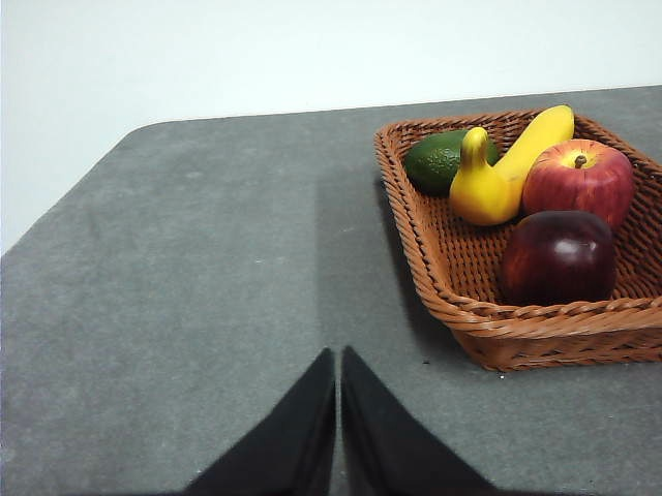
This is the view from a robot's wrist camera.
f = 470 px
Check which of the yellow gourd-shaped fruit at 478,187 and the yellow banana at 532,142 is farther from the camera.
yellow banana
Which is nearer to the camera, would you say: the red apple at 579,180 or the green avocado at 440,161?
red apple
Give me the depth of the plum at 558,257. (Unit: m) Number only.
0.252
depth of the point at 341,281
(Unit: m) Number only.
0.347
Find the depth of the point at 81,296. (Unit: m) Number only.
0.351
